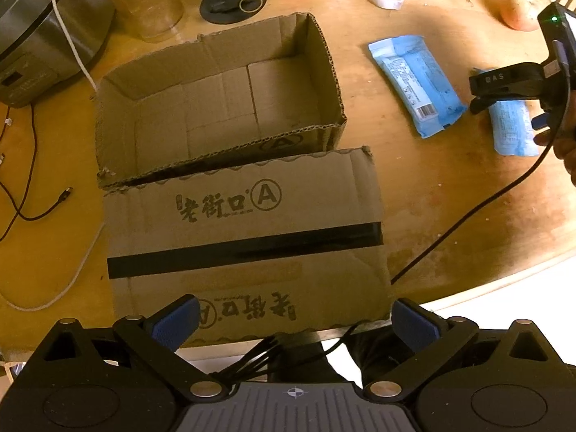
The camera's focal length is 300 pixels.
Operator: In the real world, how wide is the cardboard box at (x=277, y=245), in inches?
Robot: 5.0 inches
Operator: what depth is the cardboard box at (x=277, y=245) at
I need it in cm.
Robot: 21.6 centimeters
